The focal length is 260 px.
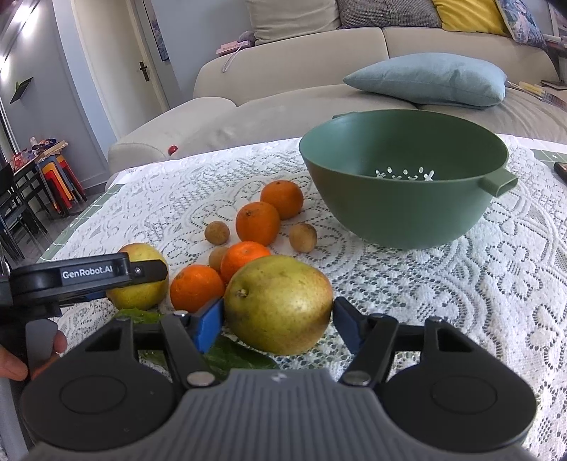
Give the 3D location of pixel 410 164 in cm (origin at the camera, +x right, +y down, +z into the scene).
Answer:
(16.3, -9.3, 29.5)

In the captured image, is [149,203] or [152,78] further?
[152,78]

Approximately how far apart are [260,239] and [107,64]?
9.137 feet

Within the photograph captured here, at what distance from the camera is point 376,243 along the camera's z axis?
8.34 inches

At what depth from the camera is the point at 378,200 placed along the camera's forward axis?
6.43 inches

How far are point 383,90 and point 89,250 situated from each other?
0.78 meters

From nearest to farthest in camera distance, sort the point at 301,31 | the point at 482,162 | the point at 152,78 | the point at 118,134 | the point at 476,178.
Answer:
the point at 476,178 < the point at 482,162 < the point at 301,31 < the point at 118,134 < the point at 152,78

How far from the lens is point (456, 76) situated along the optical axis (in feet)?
1.43

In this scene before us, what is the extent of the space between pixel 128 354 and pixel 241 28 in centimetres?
156.5

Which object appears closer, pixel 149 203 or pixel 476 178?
pixel 476 178

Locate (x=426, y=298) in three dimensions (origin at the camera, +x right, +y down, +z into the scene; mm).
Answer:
(108, 44, 172)

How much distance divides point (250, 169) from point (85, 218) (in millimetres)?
428

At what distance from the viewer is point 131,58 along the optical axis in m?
2.02

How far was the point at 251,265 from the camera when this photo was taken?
5.37 inches

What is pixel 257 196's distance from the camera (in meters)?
0.35

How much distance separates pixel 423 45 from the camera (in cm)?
80.3

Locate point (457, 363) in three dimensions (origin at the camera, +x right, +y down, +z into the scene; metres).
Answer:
(0.047, 0.033, 0.053)

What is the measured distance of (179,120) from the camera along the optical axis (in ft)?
2.97

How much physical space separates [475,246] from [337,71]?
1082 mm

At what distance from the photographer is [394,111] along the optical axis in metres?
0.28

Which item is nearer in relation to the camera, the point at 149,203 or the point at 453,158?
the point at 453,158

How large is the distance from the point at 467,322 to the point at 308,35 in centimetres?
129.5

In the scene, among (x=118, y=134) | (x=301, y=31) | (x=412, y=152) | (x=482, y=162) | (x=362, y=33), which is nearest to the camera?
(x=482, y=162)
